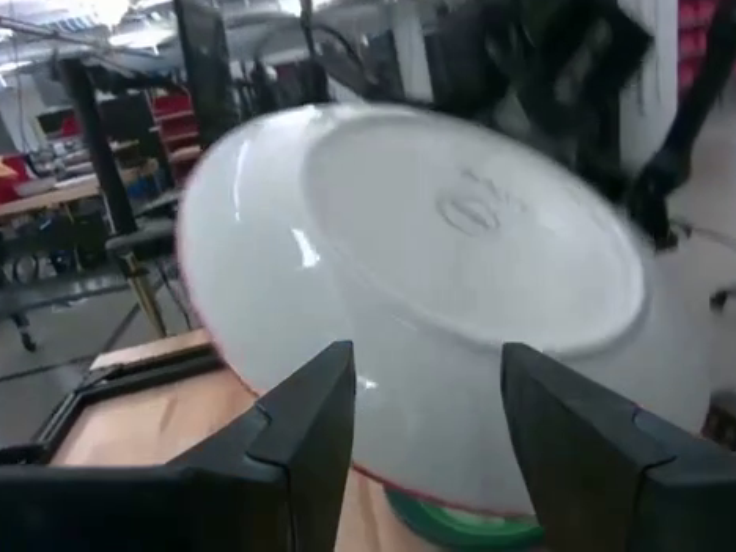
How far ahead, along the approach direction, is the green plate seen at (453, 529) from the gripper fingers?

226 millimetres.

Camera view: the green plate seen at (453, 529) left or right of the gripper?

Right.

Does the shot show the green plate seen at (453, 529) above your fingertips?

No.

